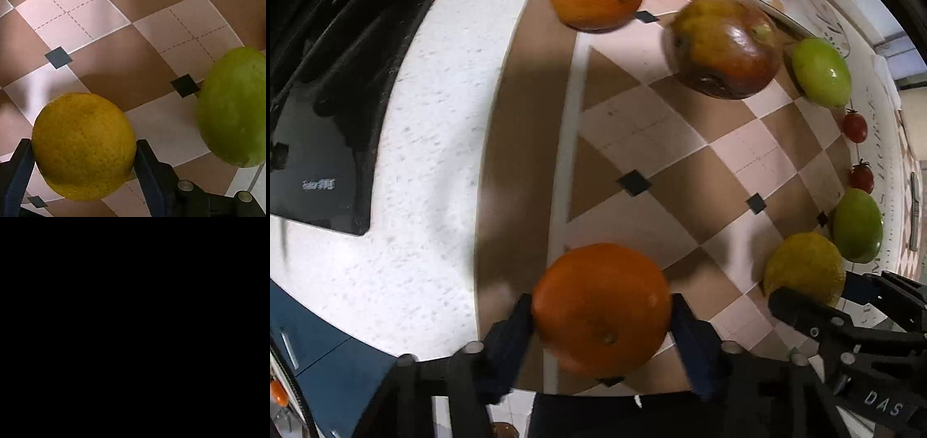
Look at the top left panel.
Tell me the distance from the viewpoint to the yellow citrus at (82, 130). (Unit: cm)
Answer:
9.1cm
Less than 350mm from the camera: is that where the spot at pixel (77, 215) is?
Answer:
yes
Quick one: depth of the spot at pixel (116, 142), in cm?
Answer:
9.7cm
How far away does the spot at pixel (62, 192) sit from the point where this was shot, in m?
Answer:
0.098m
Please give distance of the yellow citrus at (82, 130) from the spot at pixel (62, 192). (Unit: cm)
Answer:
3.6cm
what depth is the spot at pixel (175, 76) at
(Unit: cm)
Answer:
13.1cm
